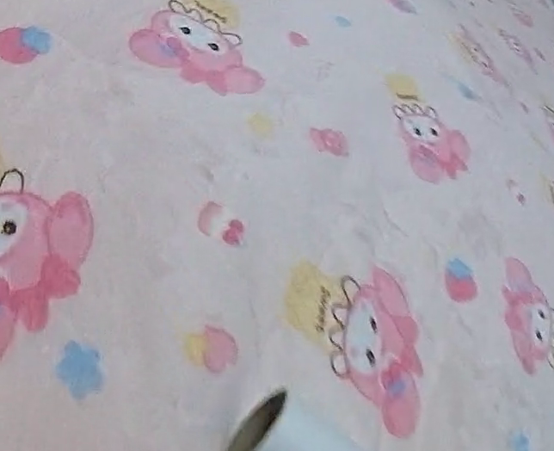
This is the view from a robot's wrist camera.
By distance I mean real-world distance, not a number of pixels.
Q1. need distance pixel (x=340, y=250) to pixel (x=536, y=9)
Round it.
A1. About 90 cm, straight-line.

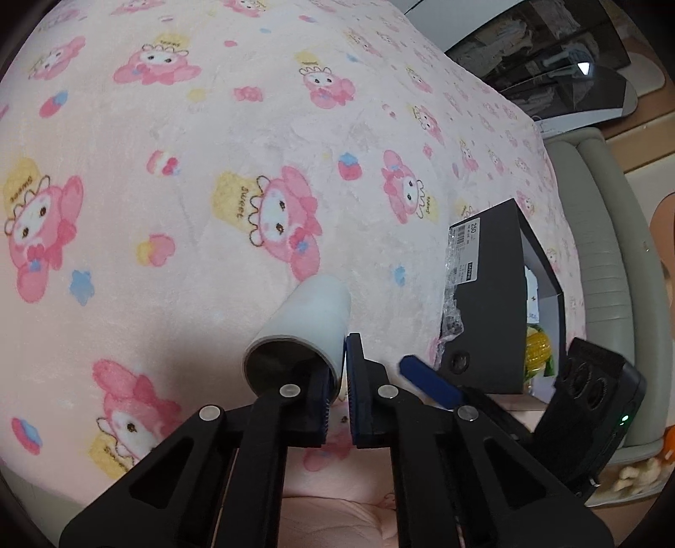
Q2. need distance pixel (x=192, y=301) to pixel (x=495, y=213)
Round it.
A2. About 34 cm, straight-line.

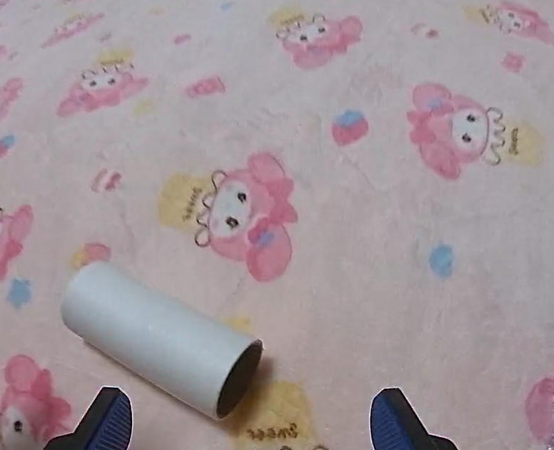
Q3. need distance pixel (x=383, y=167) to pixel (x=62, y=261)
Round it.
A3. About 21 cm, straight-line.

